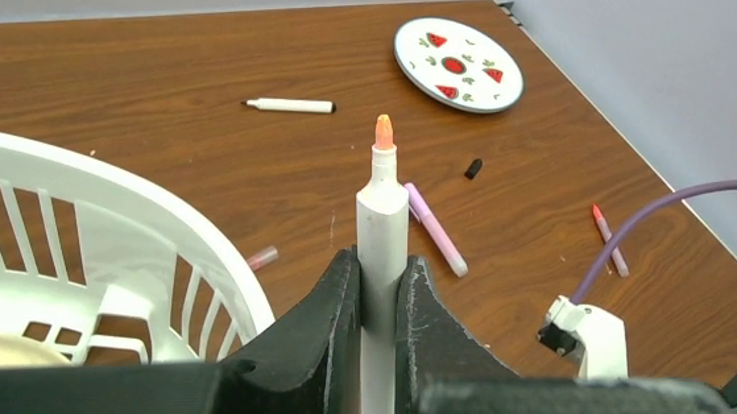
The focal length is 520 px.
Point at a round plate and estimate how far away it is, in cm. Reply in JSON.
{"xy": [451, 61], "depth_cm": 78.0}
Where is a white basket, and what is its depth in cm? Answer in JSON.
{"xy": [137, 230], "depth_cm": 32.4}
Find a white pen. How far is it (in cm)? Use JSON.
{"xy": [264, 103], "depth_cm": 60.1}
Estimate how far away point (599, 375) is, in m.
0.336
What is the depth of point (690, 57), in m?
0.772
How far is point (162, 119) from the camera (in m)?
0.544
